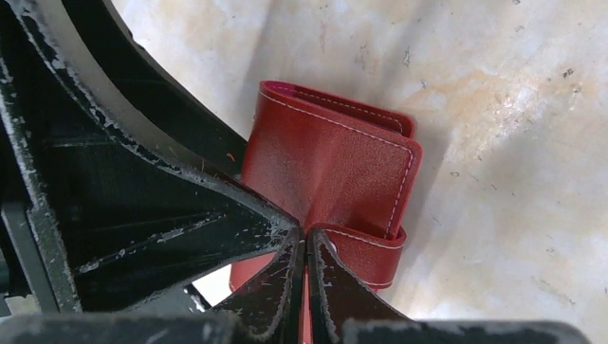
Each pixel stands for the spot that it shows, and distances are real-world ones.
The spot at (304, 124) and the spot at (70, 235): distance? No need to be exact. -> 9 centimetres
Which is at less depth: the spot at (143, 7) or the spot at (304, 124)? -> the spot at (304, 124)
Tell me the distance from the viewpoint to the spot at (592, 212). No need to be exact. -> 13 centimetres
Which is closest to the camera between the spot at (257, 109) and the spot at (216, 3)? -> the spot at (257, 109)
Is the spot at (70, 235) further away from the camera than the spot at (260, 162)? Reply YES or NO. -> NO
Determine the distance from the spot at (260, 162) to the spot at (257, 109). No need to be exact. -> 2 centimetres
